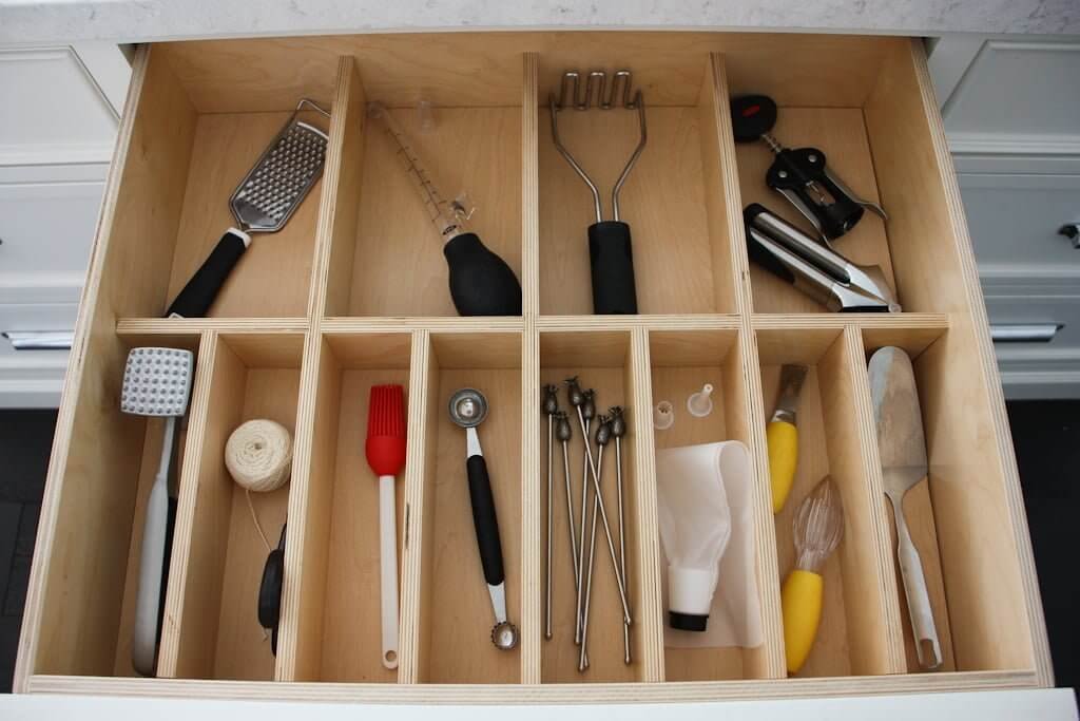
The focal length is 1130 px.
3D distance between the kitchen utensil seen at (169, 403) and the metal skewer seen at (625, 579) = 36 centimeters
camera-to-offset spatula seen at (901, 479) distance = 86 centimeters
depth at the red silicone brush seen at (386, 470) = 87 centimeters
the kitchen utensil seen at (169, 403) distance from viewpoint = 83 centimeters
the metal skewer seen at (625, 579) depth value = 86 centimeters
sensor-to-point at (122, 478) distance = 85 centimeters
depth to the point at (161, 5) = 82 centimeters
